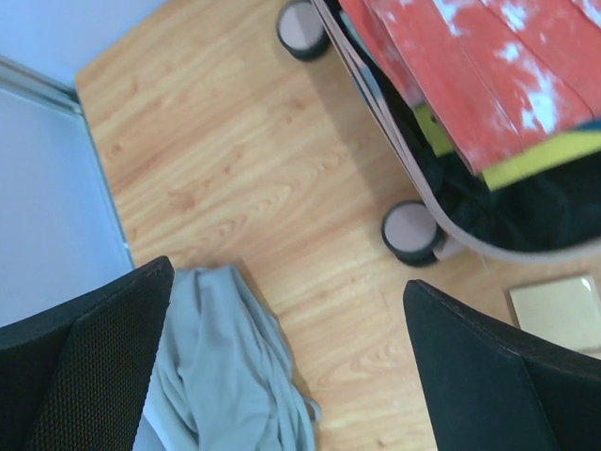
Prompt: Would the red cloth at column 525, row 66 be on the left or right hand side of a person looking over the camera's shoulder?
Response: right

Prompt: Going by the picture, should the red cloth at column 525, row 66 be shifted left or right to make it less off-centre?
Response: left

